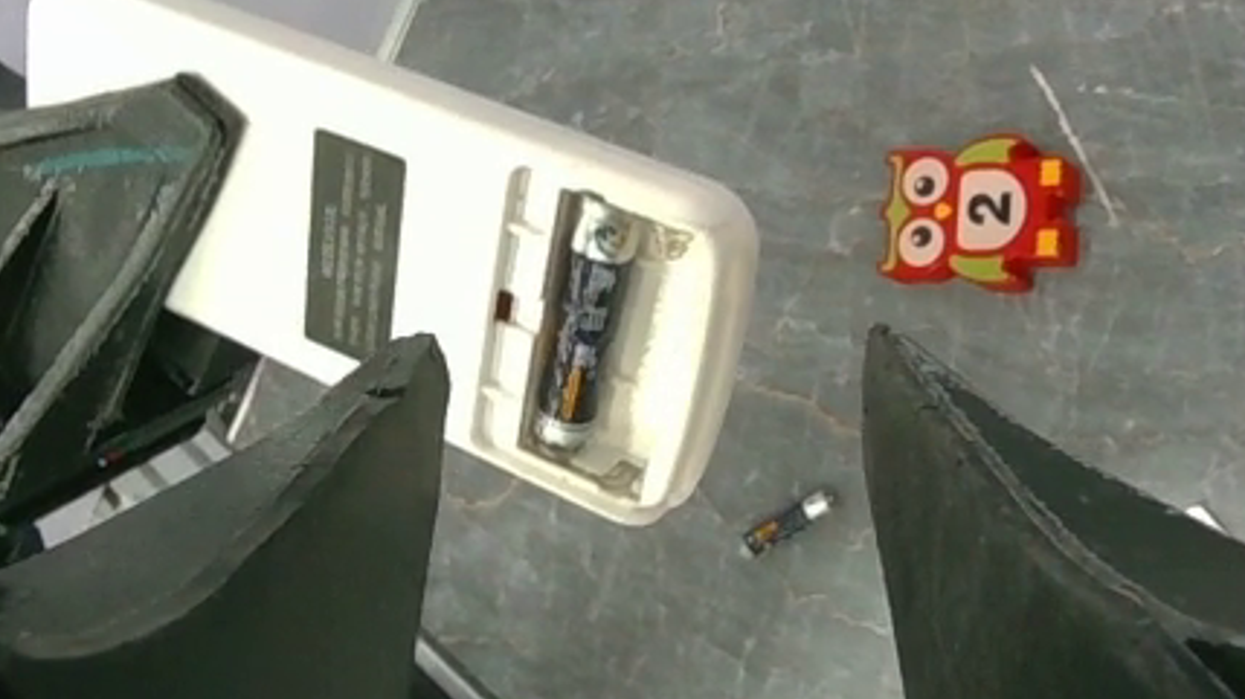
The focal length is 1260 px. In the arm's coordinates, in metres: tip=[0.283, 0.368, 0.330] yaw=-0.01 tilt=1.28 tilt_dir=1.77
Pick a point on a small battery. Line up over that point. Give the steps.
Small battery: at (790, 520)
Spot straight below the gripper: (1232, 534)
Gap right in the picture ~ -0.155 m
Gap up in the picture ~ 0.013 m
Picture right, in the arm's axes = (cos(yaw), sin(yaw)) = (cos(-0.01), sin(-0.01)) = (1.000, -0.010)
Picture up, in the arm's axes = (-sin(yaw), cos(yaw)) = (0.010, 1.000)
Move = gap right * picture right + gap up * picture up = -0.155 * (1.000, -0.010) + 0.013 * (0.010, 1.000) = (-0.155, 0.015) m
Goal = tip + move = (0.283, 0.368) + (-0.155, 0.015) = (0.128, 0.383) m
Distance to move = sqrt((-0.155)**2 + 0.015**2) = 0.156 m
Lined up before moving (within 0.02 m)? 0.156 >= 0.02, so no
